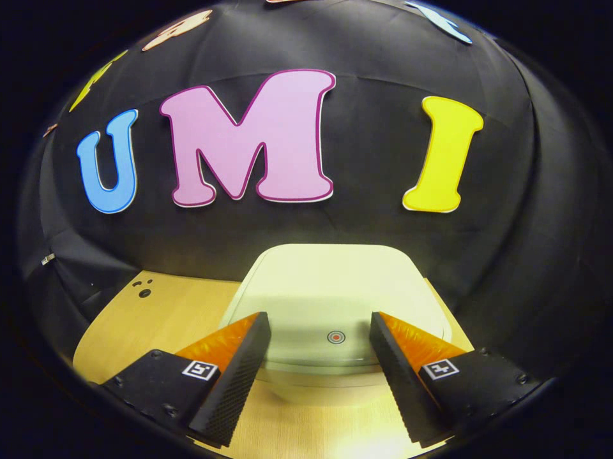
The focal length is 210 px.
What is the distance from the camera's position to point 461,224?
1.341 feet

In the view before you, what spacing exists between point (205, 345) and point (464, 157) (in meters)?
0.511

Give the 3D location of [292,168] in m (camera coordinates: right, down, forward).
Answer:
(-0.027, -0.126, 0.360)

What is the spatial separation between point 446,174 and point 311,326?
1.339ft

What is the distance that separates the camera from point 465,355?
2.18 inches

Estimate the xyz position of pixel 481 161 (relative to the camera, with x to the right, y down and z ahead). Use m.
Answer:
(0.389, -0.180, 0.310)

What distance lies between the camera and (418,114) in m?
0.279

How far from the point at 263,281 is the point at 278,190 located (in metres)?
0.228

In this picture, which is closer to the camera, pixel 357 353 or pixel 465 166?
pixel 357 353

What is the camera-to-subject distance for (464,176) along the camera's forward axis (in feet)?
1.108

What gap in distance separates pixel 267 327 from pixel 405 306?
124 mm

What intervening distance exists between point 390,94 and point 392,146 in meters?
0.118

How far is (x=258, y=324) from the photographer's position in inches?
4.87

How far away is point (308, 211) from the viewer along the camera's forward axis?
415mm

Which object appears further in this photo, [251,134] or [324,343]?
[251,134]

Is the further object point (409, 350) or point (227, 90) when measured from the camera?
point (227, 90)

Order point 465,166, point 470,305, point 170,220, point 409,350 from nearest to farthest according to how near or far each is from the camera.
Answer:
point 409,350, point 465,166, point 170,220, point 470,305

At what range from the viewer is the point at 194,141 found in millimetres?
327

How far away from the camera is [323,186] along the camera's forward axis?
14.87 inches

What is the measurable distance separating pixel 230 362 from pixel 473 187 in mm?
537

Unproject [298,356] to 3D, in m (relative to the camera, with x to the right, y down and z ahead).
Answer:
(-0.007, 0.104, 0.122)

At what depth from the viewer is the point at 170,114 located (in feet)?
0.932

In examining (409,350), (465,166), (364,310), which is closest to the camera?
(409,350)
